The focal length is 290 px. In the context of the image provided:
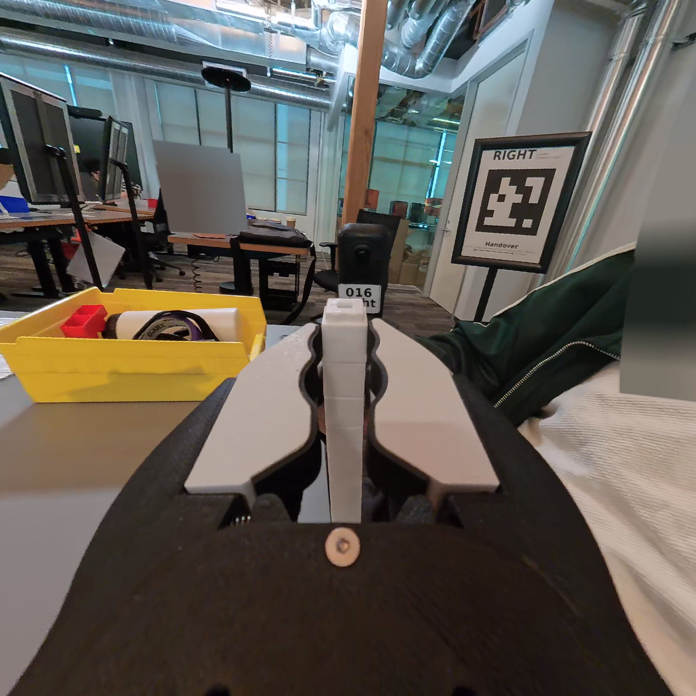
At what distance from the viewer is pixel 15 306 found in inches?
92.85

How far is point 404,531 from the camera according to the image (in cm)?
5.2

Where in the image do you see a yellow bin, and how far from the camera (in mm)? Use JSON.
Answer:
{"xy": [132, 369], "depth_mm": 376}

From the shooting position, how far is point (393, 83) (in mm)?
3448

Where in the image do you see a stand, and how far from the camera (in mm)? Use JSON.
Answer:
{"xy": [519, 203], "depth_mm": 749}

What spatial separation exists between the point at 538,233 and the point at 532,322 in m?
0.520

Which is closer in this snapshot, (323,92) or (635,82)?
(635,82)

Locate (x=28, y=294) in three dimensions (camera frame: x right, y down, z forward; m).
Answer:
(-2.801, -0.469, 2.559)

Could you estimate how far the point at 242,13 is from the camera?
10.608 ft

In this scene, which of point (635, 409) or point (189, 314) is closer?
point (635, 409)

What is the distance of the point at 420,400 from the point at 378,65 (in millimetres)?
3127

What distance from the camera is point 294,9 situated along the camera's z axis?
3240mm

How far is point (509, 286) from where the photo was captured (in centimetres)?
277.3

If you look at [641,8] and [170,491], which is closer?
[170,491]

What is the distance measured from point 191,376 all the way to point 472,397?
1.306ft

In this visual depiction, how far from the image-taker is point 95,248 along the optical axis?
2655 mm

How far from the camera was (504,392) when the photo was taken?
36.9 cm

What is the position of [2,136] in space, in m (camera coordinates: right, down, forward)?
(-5.737, -3.511, 4.847)

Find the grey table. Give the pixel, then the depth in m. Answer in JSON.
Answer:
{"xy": [56, 471], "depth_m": 0.299}

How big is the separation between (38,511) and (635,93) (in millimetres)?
3346
